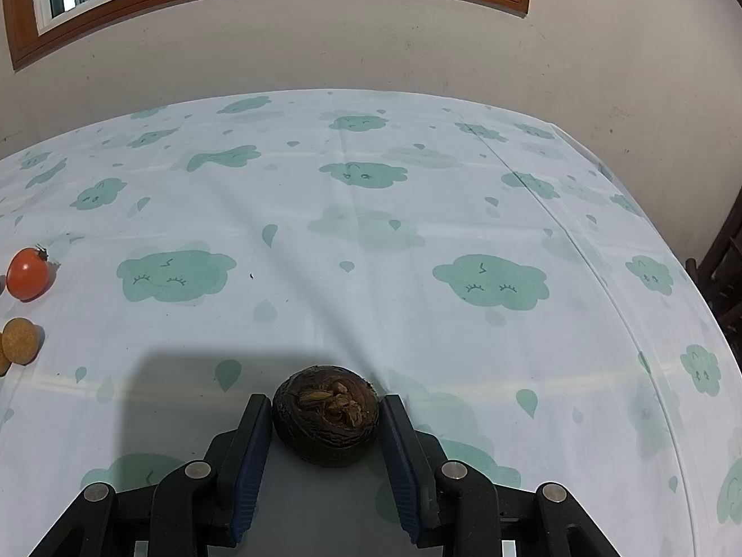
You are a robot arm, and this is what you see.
If the tomato at (27,275) and the dark round fruit at (324,409) were packed in a box in reverse order from how the photo shows them, which side would the dark round fruit at (324,409) be on, right or left?
left
If you faced the camera, which of your ears, right or left, would be nearer to the tomato at (27,275)?
right
